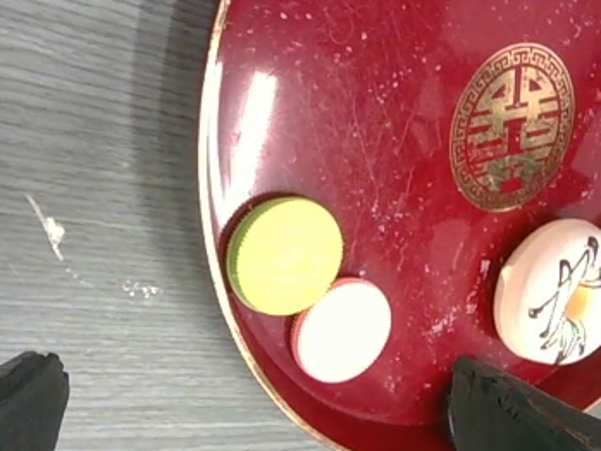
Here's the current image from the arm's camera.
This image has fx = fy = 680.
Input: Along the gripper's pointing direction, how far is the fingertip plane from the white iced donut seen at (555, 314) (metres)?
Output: 0.096 metres.
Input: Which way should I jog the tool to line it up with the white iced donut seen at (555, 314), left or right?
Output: Right.
